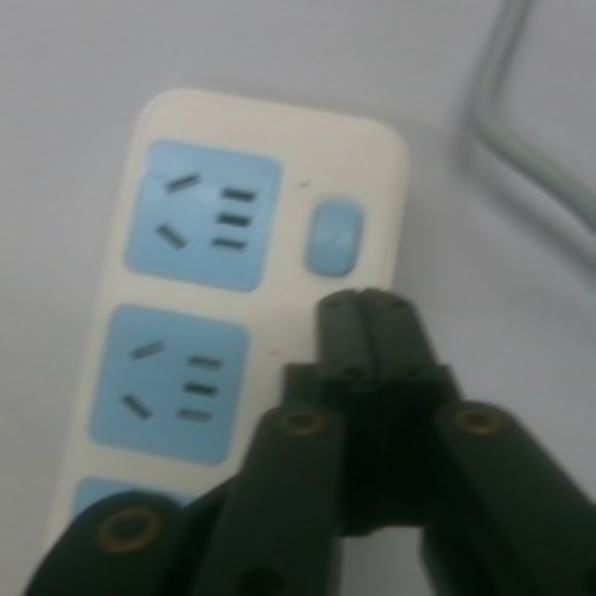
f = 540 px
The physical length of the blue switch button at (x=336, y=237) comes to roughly 2 centimetres.
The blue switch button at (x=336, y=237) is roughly 1 centimetre across.
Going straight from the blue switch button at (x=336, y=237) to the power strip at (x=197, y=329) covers 4 centimetres.
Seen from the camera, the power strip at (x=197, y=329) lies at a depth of 13 centimetres.
